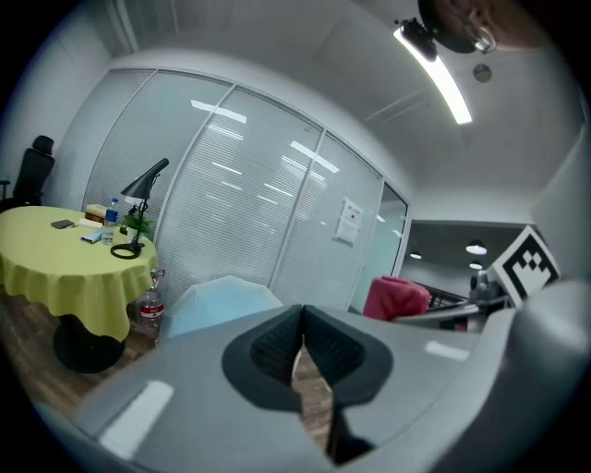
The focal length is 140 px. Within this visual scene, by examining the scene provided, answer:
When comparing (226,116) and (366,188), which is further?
(366,188)

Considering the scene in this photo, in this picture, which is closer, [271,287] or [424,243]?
[271,287]

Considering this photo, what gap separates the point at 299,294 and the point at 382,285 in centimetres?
152.9

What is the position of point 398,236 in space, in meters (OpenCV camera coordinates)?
(1.998, -0.001, 2.417)

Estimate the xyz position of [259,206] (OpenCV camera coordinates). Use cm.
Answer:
(-36.3, -28.5, 129.4)

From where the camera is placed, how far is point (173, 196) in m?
0.968

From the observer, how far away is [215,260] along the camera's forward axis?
3.836 ft

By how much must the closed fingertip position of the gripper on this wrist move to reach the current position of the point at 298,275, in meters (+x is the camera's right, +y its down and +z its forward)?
(0.003, 0.389, 1.404)

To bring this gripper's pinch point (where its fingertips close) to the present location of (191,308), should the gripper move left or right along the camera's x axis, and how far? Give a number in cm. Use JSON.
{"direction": "left", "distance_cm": 70.3}

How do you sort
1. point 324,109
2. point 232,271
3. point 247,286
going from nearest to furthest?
point 247,286 → point 232,271 → point 324,109

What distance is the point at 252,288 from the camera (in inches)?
40.78

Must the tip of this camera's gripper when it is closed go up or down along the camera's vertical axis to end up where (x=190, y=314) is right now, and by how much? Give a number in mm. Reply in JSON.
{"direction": "down", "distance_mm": 446}

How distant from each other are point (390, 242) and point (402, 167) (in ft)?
4.888

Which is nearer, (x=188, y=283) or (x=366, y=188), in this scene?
(x=188, y=283)

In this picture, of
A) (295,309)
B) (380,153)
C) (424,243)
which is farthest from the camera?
(424,243)

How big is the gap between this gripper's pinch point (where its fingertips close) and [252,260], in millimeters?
1290

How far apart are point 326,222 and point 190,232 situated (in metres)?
1.405

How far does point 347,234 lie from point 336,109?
1756 mm

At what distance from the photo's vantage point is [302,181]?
1437 millimetres

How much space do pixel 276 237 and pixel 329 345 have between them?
1.334 m

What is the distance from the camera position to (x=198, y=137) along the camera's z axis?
0.980 meters

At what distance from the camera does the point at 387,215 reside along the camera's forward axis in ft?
7.236

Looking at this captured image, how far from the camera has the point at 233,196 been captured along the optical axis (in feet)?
3.895

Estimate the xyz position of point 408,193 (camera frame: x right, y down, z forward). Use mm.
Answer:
(2241, -862, 2319)

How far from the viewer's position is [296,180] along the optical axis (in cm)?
141.1

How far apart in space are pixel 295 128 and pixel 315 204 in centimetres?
90.4

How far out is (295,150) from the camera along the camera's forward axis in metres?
1.370
